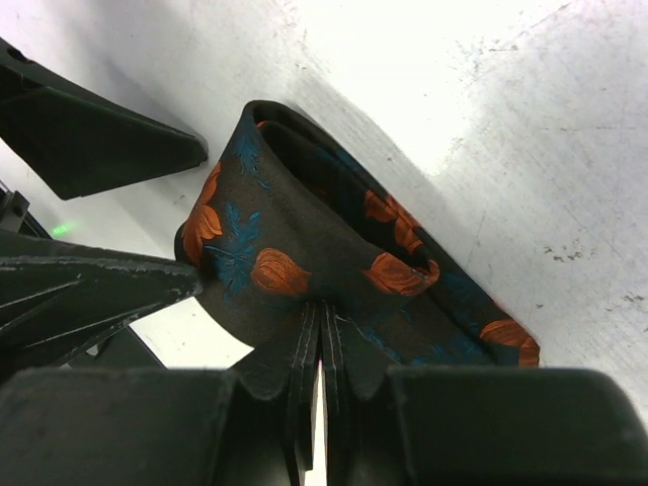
Prompt: Give the depth of pixel <536, 298> relative to the camera. Answer in a sentence.
Response: Pixel <536, 298> appears at a camera distance of 14.7cm.

Prompt: Depth estimate for pixel <621, 226>, please. Answer in a sentence.
Response: The range from the camera to pixel <621, 226> is 12.5cm.

Prompt: Tell me how far it is between pixel <536, 298> and pixel <535, 221>. Answer in a sentence.
Response: The distance separating pixel <536, 298> and pixel <535, 221> is roughly 3.1cm.

Prompt: Estimate the true distance between pixel <55, 438> and pixel <100, 331>. Answer in a sentence.
Response: In the real scene, pixel <55, 438> and pixel <100, 331> are separated by 12.5cm, point to point.

